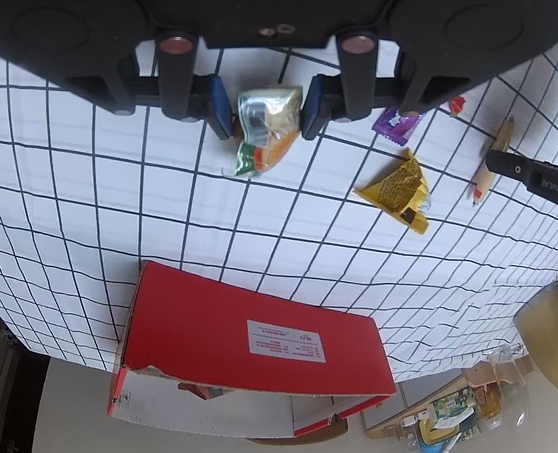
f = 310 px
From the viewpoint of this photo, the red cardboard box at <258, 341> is 25.5cm away.
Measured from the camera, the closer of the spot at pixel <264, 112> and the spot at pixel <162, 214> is the spot at pixel <264, 112>.
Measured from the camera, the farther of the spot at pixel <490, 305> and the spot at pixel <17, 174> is the spot at pixel <490, 305>.
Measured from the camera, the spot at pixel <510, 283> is 38.8cm away.
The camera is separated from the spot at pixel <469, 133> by 20.6cm.
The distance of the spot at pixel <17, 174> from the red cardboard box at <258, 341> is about 25.2cm.
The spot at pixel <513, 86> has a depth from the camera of 17.8cm.
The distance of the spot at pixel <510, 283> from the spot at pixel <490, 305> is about 5.8cm.
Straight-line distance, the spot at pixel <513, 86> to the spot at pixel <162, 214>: 30.7cm.
